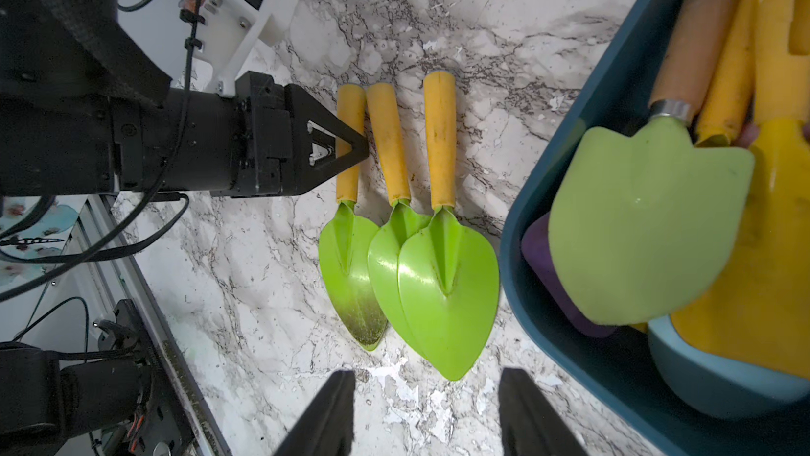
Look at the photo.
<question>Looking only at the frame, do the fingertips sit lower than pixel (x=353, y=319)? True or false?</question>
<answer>true</answer>
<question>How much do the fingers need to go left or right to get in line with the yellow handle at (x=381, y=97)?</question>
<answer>left: 31 mm</answer>
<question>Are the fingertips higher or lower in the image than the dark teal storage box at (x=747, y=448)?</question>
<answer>higher</answer>
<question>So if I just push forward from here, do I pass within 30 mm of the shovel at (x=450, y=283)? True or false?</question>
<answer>false</answer>
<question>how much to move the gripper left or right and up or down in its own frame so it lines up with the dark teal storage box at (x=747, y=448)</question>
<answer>right: 146 mm; down: 68 mm</answer>
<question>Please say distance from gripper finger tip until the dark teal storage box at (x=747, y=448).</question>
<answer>163 mm</answer>
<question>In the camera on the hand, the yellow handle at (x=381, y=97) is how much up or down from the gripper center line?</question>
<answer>up: 40 mm</answer>
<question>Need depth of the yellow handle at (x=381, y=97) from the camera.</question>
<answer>270 mm</answer>
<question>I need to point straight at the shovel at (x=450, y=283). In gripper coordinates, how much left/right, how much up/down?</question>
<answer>right: 20 mm; down: 54 mm</answer>
